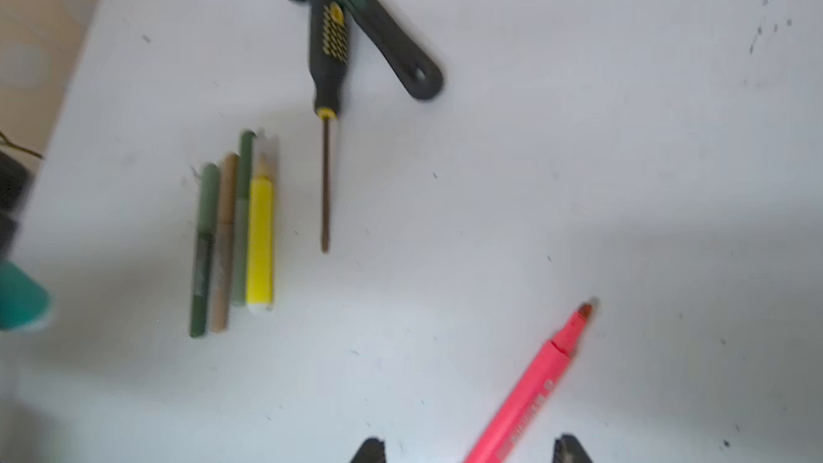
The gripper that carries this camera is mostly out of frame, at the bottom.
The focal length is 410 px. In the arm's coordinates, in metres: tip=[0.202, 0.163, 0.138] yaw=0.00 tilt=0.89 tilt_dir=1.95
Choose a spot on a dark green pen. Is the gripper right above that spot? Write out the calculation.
Dark green pen: pixel (210, 177)
Where the gripper would land: (570, 418)
Gap right in the image ≈ -0.289 m
Gap up in the image ≈ 0.171 m
Image right, in the arm's axes = (cos(yaw), sin(yaw)) = (cos(0.00), sin(0.00)) = (1.000, 0.000)
Image up, in the arm's axes = (-sin(yaw), cos(yaw)) = (0.000, 1.000)
Move = gap right · image right + gap up · image up = -0.289 · (1.000, 0.000) + 0.171 · (0.000, 1.000) = (-0.289, 0.171) m
New position = tip + move = (0.202, 0.163) + (-0.289, 0.171) = (-0.087, 0.334) m
Distance to move = √((-0.289)² + 0.171²) = 0.336 m
Lined up (within 0.02 m)? 0.336 ≥ 0.02, so no
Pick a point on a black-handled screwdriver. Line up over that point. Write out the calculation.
Black-handled screwdriver: pixel (328, 18)
Where the gripper would land: (570, 418)
Gap right in the image ≈ -0.155 m
Gap up in the image ≈ 0.262 m
Image right, in the arm's axes = (cos(yaw), sin(yaw)) = (cos(0.00), sin(0.00)) = (1.000, 0.000)
Image up, in the arm's axes = (-sin(yaw), cos(yaw)) = (0.000, 1.000)
Move = gap right · image right + gap up · image up = -0.155 · (1.000, 0.000) + 0.262 · (0.000, 1.000) = (-0.155, 0.262) m
New position = tip + move = (0.202, 0.163) + (-0.155, 0.262) = (0.047, 0.425) m
Distance to move = √((-0.155)² + 0.262²) = 0.304 m
Already lined up (within 0.02 m)? 0.304 ≥ 0.02, so no
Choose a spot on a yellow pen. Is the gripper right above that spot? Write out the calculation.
Yellow pen: pixel (259, 282)
Where the gripper would land: (570, 418)
Gap right in the image ≈ -0.211 m
Gap up in the image ≈ 0.079 m
Image right, in the arm's axes = (cos(yaw), sin(yaw)) = (cos(0.00), sin(0.00)) = (1.000, 0.000)
Image up, in the arm's axes = (-sin(yaw), cos(yaw)) = (0.000, 1.000)
Move = gap right · image right + gap up · image up = -0.211 · (1.000, 0.000) + 0.079 · (0.000, 1.000) = (-0.211, 0.079) m
New position = tip + move = (0.202, 0.163) + (-0.211, 0.079) = (-0.009, 0.242) m
Distance to move = √((-0.211)² + 0.079²) = 0.225 m
Lined up (within 0.02 m)? 0.225 ≥ 0.02, so no
